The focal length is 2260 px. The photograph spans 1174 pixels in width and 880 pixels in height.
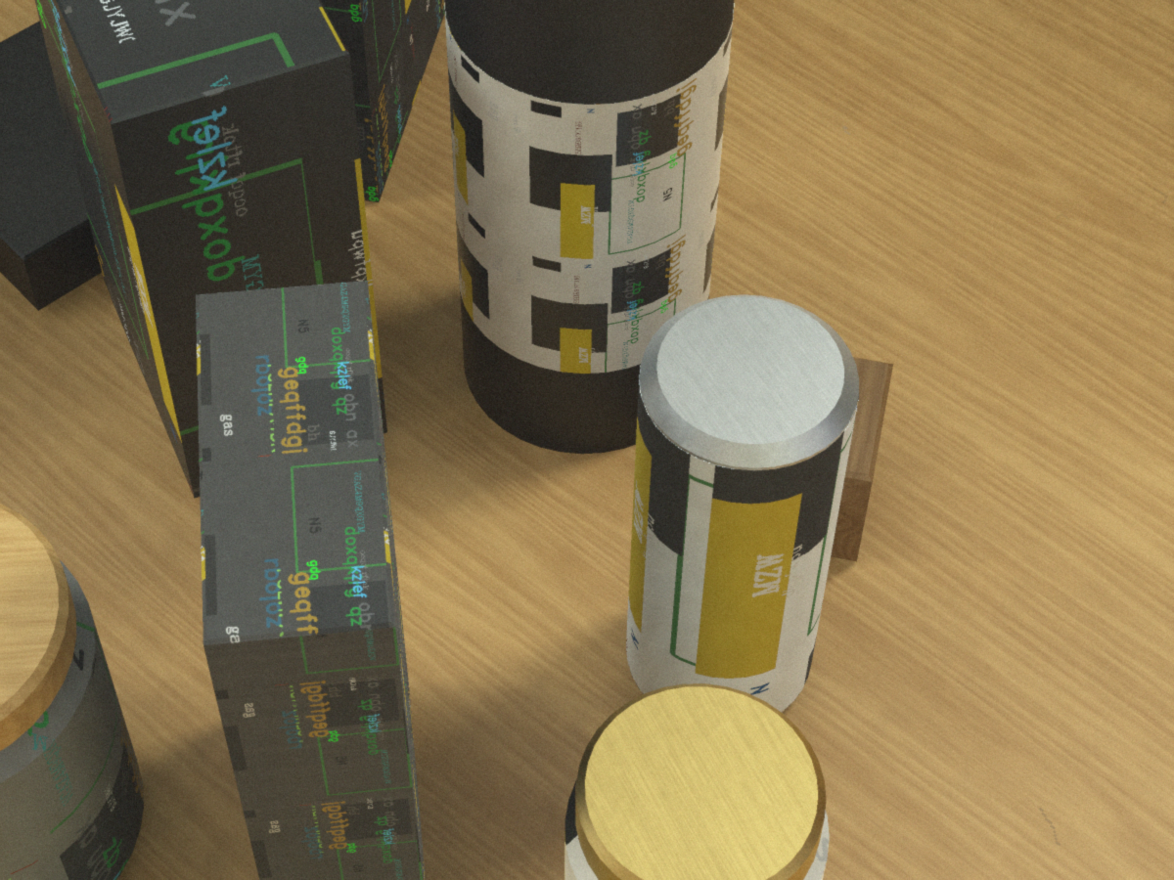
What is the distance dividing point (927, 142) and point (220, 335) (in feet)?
1.16

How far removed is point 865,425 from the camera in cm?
64.6

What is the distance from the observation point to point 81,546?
67.1 centimetres

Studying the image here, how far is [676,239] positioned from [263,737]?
0.21 metres

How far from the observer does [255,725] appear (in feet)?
1.55

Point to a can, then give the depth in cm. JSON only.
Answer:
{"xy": [737, 495], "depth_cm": 53.9}

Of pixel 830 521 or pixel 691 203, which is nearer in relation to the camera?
pixel 830 521

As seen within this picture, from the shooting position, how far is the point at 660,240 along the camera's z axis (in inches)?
24.50

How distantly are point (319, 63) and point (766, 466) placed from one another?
0.500ft

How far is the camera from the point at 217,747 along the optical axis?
63.1 centimetres

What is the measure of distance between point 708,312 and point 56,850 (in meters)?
0.21

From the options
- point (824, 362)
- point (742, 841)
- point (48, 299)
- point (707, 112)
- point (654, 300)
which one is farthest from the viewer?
point (48, 299)

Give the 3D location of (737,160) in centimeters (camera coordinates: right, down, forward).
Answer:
(5.1, -9.5, 76.7)

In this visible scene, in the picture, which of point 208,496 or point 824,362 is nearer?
point 208,496

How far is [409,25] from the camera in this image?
0.75m

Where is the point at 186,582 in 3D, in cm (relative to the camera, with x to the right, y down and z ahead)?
(-11.7, 4.2, 66.3)

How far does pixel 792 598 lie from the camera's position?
584mm

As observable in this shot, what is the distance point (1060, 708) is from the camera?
64.2cm
